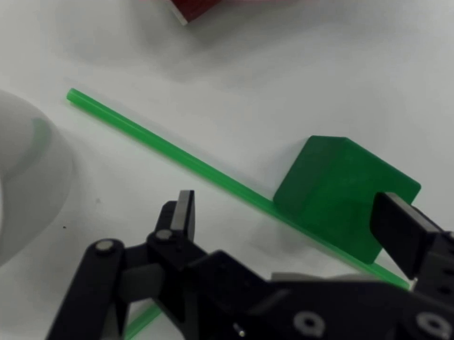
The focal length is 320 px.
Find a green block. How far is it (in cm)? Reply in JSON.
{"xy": [336, 177], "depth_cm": 16.1}
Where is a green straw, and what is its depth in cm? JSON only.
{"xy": [86, 103], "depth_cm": 19.4}
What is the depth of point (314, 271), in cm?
22.1
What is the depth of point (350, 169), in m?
0.161
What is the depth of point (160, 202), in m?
0.208
